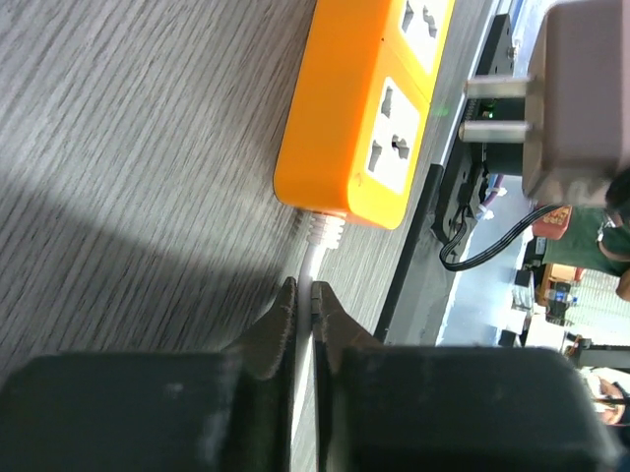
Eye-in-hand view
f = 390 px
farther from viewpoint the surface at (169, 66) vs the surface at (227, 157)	The surface at (227, 157).
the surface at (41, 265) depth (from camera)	8 centimetres.
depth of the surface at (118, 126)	9 centimetres.
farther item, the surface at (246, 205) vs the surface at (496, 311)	The surface at (496, 311).
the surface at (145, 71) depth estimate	9 centimetres.
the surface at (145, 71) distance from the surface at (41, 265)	5 centimetres.
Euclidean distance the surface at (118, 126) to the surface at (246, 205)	5 centimetres.
